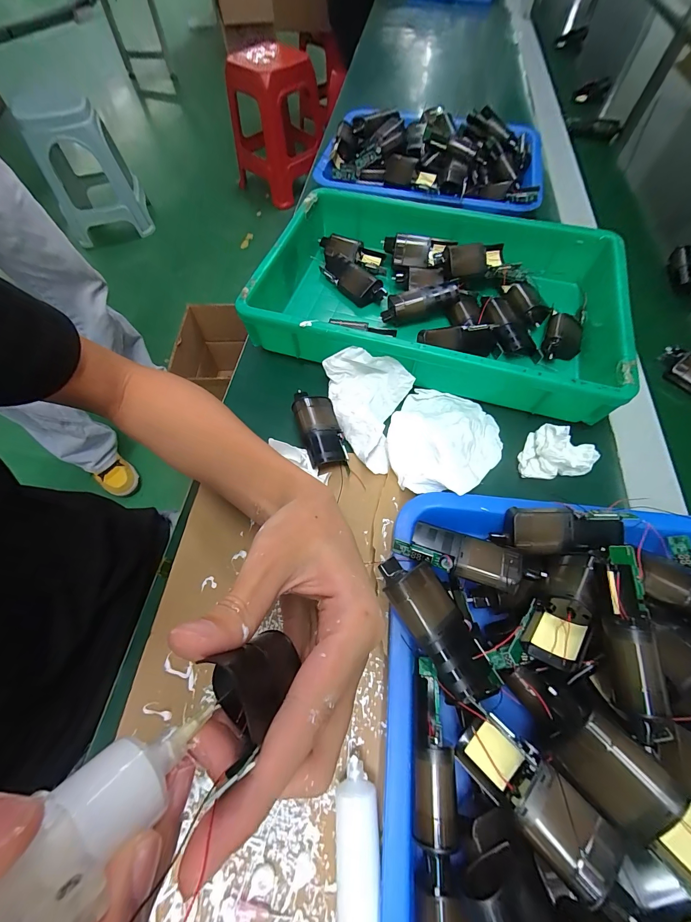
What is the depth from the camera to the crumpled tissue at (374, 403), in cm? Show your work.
Edges: (368, 352), (368, 468)
Real size parallel to the image plane ≈ 10.9 cm
Size in the image = 468 - 352 = 116 px
Focal length ≈ 340 px
Depth = focal length * real size / size in the image = 340 * 10.9 / 116 = 31.9 cm
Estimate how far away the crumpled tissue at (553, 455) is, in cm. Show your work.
Edges: (517, 455), (600, 455)
Real size parallel to the image plane ≈ 7.3 cm
Size in the image = 600 - 517 = 83 px
Depth = focal length * real size / size in the image = 340 * 7.3 / 83 = 29.9 cm
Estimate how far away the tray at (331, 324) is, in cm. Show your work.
Edges: (236, 297), (637, 359)
Real size parallel to the image plane ≈ 45.0 cm
Size in the image = sqrt((637 - 236)^2 + (359 - 297)^2) = 406 px
Depth = focal length * real size / size in the image = 340 * 45.0 / 406 = 37.7 cm
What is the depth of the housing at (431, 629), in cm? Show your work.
Edges: (392, 557), (484, 698)
Real size parallel to the image plane ≈ 11.0 cm
Size in the image = sqrt((484 - 392)^2 + (698 - 557)^2) = 168 px
Depth = focal length * real size / size in the image = 340 * 11.0 / 168 = 22.3 cm
